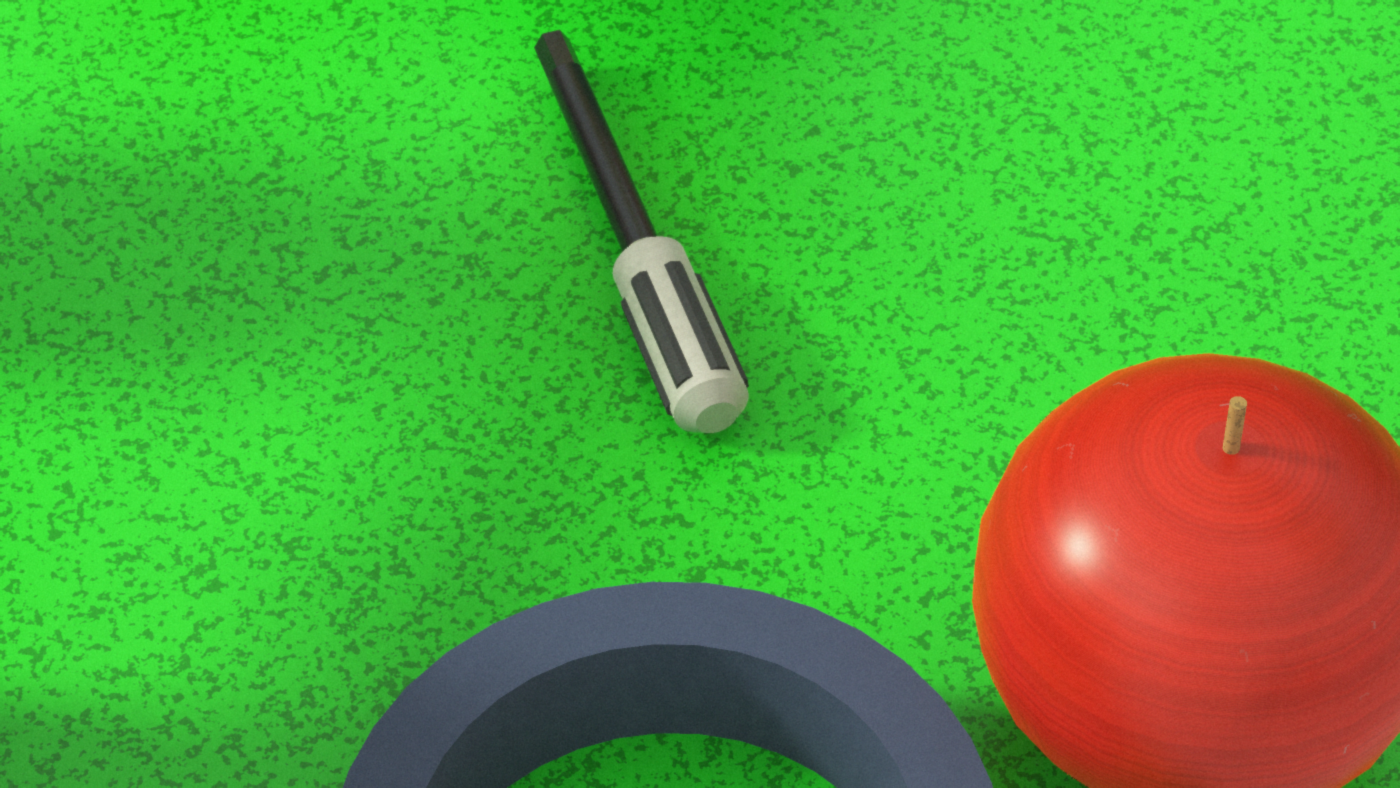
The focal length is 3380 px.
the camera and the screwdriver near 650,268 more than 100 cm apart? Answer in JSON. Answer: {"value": false}
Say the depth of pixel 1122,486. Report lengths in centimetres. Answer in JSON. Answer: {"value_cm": 49.5}
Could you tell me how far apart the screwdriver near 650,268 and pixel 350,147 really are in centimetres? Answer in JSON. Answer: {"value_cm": 7.4}
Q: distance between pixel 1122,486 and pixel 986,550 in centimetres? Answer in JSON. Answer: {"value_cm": 2.8}
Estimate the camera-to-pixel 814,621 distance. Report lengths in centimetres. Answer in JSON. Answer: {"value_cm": 52.9}
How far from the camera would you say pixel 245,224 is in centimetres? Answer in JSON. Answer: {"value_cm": 62.1}
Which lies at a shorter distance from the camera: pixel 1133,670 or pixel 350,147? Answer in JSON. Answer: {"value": "pixel 1133,670"}
